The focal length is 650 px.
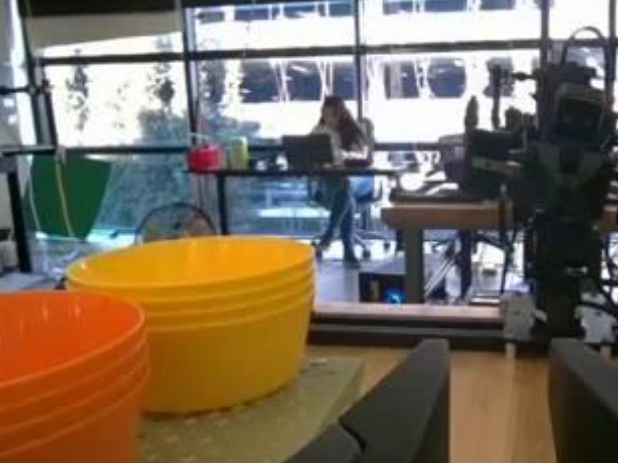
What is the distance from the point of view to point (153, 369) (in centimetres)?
30.5

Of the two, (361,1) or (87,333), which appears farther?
(361,1)

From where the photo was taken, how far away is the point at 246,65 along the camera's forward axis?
495.0 centimetres

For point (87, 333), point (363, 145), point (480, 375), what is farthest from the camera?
point (363, 145)

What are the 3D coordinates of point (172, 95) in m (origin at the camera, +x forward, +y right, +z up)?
(5.143, -0.971, 0.995)

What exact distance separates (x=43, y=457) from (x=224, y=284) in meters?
0.111

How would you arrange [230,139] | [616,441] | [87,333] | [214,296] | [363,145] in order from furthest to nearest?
[230,139], [363,145], [214,296], [87,333], [616,441]

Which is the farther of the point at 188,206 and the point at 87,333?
the point at 188,206

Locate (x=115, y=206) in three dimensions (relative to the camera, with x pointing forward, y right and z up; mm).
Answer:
(5345, -1423, 183)

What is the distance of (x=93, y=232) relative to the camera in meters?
5.310

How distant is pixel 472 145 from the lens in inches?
23.36

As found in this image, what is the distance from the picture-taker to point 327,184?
4761mm

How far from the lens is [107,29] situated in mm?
5267

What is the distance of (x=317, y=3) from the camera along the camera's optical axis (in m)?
4.729

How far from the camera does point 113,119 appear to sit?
17.420 feet

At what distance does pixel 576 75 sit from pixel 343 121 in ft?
13.326

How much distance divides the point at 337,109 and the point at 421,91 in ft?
1.978

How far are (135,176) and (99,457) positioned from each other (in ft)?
17.103

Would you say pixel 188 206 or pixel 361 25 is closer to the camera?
pixel 361 25

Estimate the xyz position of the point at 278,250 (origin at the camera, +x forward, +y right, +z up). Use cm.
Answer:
(37.9, -1.5, -1.1)

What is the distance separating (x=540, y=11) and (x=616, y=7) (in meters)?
0.493

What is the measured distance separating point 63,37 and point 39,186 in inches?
44.44

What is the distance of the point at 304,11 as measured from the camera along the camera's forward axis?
4768 mm
